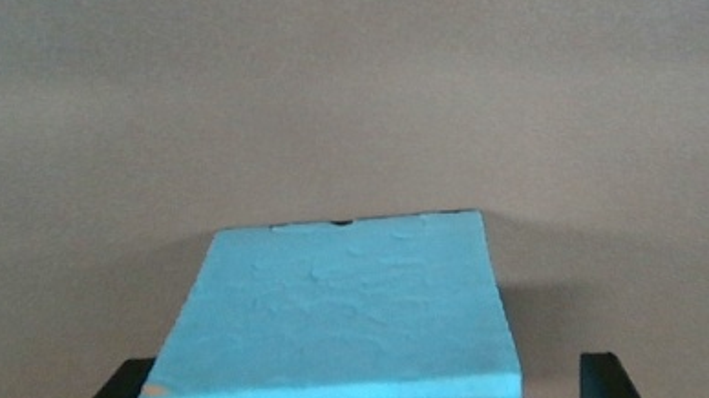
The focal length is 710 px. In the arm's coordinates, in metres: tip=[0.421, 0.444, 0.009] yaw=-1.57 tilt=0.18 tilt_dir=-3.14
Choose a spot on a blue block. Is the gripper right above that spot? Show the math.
Blue block: at (333, 395)
Where the gripper would land: (374, 364)
Offset right in the picture: about -0.004 m
Offset up in the picture: about 0.028 m (measured parallel to the ground, though from here the point appears below the landing spot)
Picture right, in the arm's axes = (cos(yaw), sin(yaw)) = (cos(-1.57), sin(-1.57)) = (0.001, -1.000)
Picture up, in the arm's axes = (-sin(yaw), cos(yaw)) = (1.000, 0.001)
Move = offset right * picture right + offset up * picture up = -0.004 * (0.001, -1.000) + 0.028 * (1.000, 0.001) = (0.028, 0.004) m
Goal = tip + move = (0.421, 0.444) + (0.028, 0.004) = (0.449, 0.448) m
Distance to move = sqrt(0.028^2 + 0.004^2) = 0.028 m
Lined up (within 0.02 m)? 0.028 >= 0.02, so no
